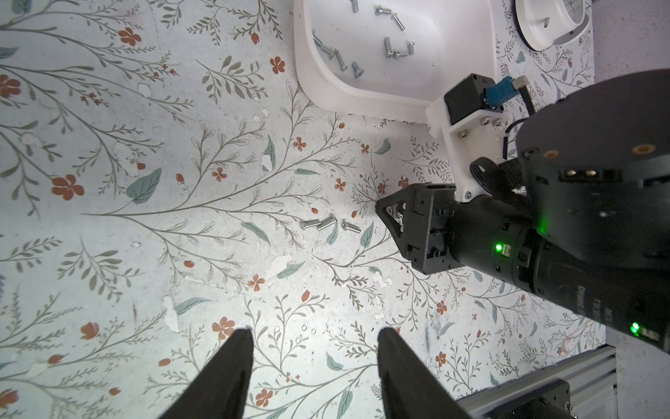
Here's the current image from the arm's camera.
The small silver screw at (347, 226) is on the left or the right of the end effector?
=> Right.
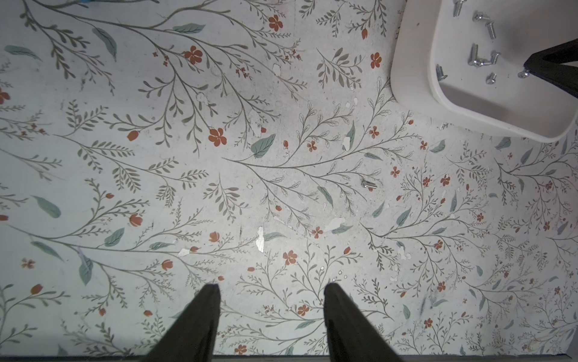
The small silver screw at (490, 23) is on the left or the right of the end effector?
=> Right.
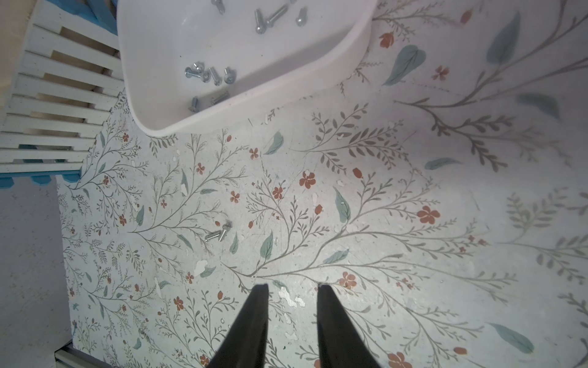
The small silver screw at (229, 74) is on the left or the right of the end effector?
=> Left.
